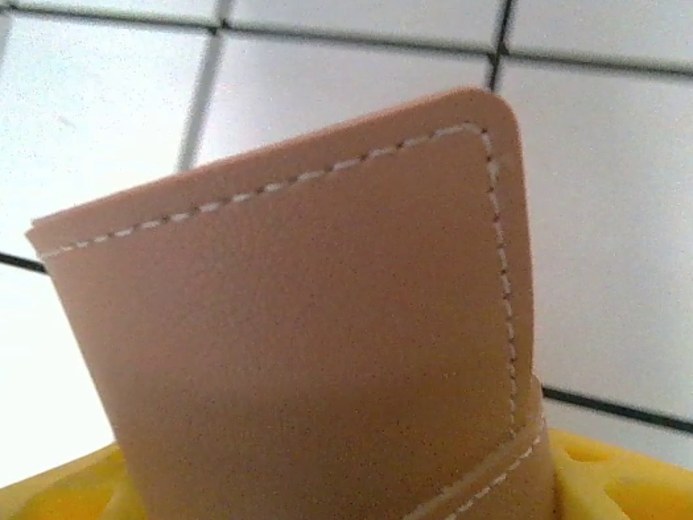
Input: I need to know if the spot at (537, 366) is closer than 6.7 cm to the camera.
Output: Nope.
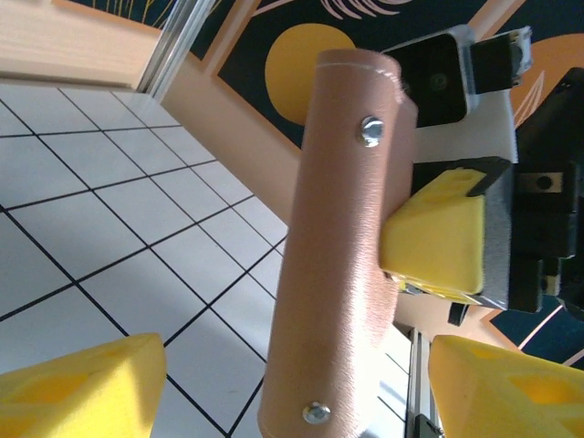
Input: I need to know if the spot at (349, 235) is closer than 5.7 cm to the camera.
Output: Nope.
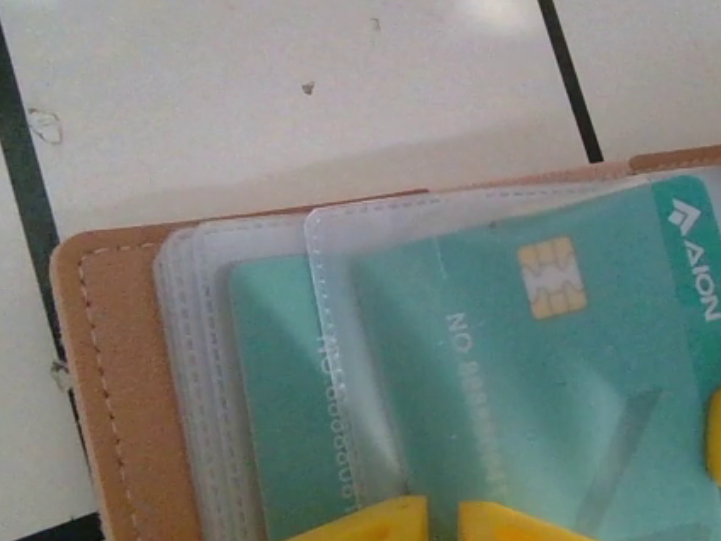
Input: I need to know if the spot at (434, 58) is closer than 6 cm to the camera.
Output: Nope.
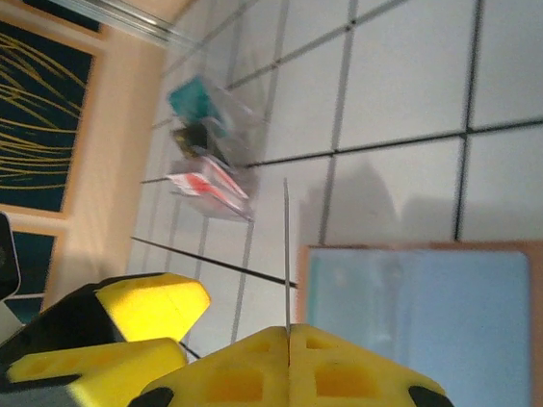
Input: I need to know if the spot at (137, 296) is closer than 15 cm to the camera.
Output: Nope.
